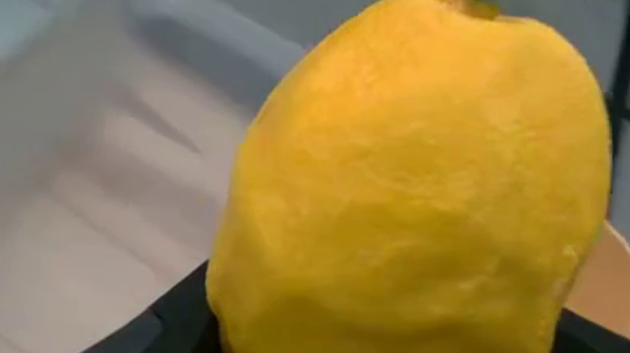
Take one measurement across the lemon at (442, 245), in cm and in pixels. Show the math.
True size ≈ 4.3 cm
Edges: (235, 157), (564, 298)
Size in pixels = √((564 − 235)² + (298 − 157)²) = 358 px
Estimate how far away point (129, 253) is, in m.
0.251
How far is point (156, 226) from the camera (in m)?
0.261
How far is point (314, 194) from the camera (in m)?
0.058
